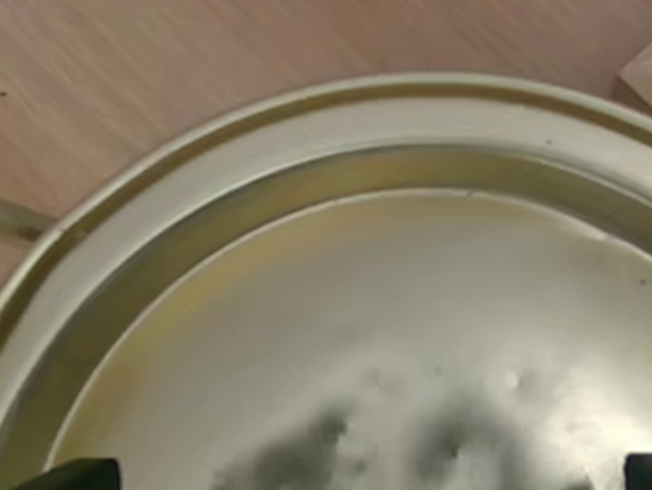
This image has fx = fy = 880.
Depth to the surface at (258,346), please. Measure in centimetres. Tell me briefly.
It's 14.9 cm away.

How far away does the surface at (258,412) sit from the point where this was shot (centimetres)? Tell me briefly.
Around 14.5 cm.

Which object has the greater depth, the surface at (118,416) or the surface at (41,179)? Tell me briefly.
The surface at (41,179) is further.

distance from the surface at (540,385) to the surface at (147,206) (centimetres)? Tell me briefly.
Somewhere around 7.2 cm.

